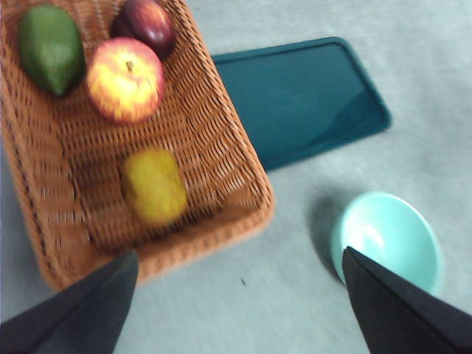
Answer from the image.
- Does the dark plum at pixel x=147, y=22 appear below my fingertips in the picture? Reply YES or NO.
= NO
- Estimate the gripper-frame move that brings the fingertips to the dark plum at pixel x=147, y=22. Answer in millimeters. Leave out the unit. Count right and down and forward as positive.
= [-92, -97, 251]
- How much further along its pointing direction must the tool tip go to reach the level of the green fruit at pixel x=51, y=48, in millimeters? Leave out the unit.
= 212
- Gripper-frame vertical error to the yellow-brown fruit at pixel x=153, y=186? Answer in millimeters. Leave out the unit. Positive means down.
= 36
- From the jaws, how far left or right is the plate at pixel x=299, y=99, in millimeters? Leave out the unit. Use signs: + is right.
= 76
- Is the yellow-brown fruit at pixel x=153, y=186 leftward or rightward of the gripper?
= left
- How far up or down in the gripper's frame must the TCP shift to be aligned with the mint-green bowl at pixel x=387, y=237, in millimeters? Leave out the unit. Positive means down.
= 139
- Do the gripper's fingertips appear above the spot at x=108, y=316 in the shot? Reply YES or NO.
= YES
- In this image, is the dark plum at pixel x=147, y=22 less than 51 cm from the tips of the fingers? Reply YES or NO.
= YES
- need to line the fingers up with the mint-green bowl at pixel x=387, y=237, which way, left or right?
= right
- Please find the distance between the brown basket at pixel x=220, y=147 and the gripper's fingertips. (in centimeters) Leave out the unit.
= 22.7
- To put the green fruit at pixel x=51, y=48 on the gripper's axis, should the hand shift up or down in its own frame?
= up
